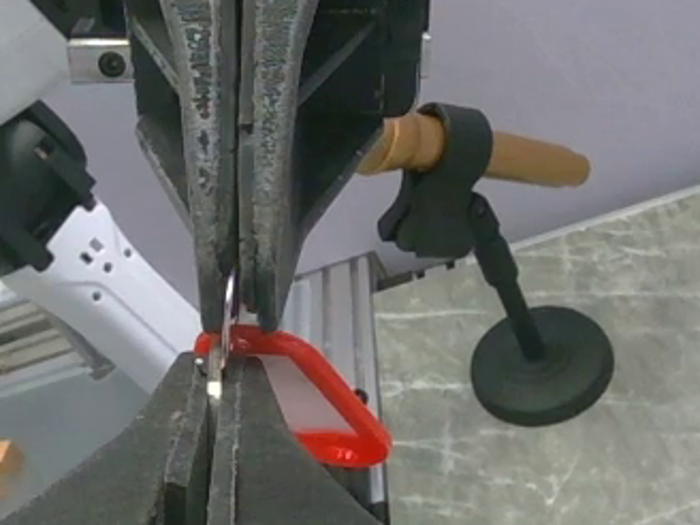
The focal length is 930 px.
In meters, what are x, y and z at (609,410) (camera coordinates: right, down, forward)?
(0.188, 0.109, 0.704)

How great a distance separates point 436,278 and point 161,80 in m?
0.697

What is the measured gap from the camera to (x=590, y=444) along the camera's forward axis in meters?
0.691

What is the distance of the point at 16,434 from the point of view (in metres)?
0.940

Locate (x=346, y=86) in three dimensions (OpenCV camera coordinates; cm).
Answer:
(-0.1, -3.6, 19.3)

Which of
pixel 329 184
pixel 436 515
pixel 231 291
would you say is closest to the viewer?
pixel 231 291

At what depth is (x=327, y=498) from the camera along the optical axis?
88 millimetres

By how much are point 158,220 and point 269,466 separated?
31.50 inches

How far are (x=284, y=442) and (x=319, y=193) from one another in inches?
3.10

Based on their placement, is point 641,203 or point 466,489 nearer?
point 466,489

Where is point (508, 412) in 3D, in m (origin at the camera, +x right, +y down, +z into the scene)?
(0.119, 0.115, 0.724)

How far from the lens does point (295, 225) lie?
15.1 cm

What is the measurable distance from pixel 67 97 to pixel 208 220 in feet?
2.290

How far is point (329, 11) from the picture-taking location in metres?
0.184

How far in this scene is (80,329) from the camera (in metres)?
0.536

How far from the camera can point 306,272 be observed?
3.093ft

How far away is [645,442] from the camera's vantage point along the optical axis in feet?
2.220

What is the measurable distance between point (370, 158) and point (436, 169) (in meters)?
0.061

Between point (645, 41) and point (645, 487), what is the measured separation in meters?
0.354

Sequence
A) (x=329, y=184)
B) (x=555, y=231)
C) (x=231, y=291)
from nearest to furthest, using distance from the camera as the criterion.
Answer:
(x=231, y=291)
(x=329, y=184)
(x=555, y=231)

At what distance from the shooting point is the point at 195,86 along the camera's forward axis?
5.44 inches

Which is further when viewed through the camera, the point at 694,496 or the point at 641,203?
the point at 641,203
